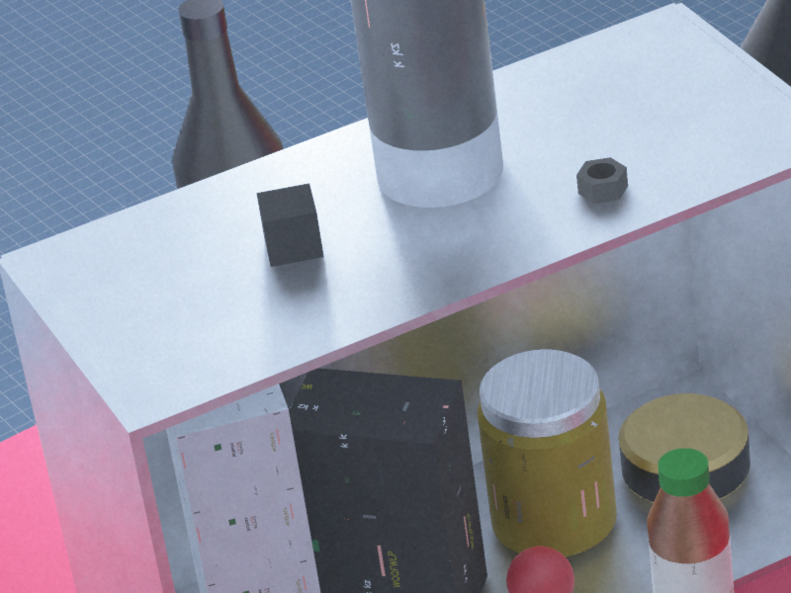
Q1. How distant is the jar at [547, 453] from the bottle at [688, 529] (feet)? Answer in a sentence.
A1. It's about 0.4 ft.

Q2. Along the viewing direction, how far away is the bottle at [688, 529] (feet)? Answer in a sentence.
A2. The depth is 5.9 ft.

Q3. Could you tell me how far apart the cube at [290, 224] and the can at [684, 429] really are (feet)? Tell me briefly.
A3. Somewhere around 1.3 ft.

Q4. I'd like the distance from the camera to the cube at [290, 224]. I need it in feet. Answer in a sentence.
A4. Its depth is about 5.7 ft.

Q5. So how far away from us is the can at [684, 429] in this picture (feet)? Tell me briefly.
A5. 6.6 ft, roughly.

